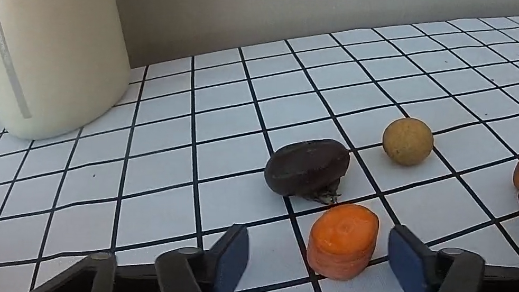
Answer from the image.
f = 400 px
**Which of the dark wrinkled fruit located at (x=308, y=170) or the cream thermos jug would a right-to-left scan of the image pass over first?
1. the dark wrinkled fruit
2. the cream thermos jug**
1

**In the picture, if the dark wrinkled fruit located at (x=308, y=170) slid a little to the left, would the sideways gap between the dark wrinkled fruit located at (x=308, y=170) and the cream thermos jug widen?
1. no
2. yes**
1

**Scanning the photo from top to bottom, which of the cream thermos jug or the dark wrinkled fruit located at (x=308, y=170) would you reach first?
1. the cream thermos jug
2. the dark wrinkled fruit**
1

